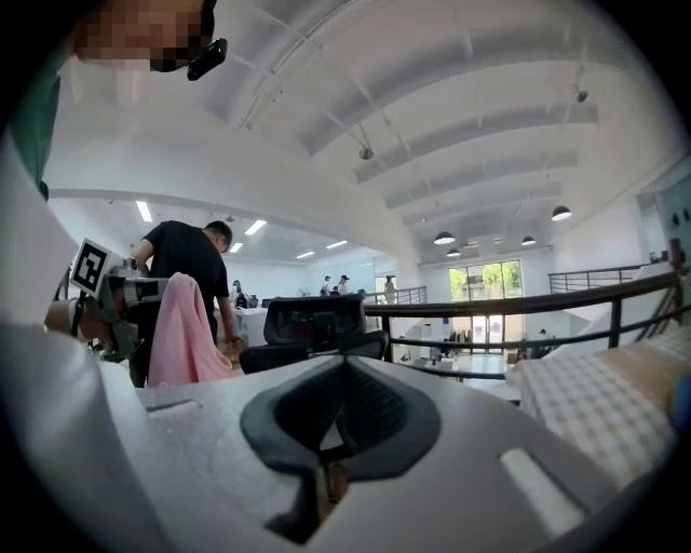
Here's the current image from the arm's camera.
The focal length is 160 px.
<question>what depth is the spot at (206, 179) at
(in feet) Roughly is fine.</question>
<answer>4 feet</answer>
<question>Does the spot at (344, 157) appear deeper in the image than the chair seen at (319, 323)?</question>
<answer>yes</answer>
<question>So how far away from us is the spot at (362, 231) in this picture, in feet? Roughly is fine.</question>
<answer>12 feet</answer>
<question>how far apart the chair seen at (319, 323) and the spot at (206, 179)
(in feet) Roughly is fine.</question>
<answer>7 feet</answer>
<question>depth from camera for the spot at (465, 174)
(in feet) Roughly is fine.</question>
<answer>11 feet</answer>
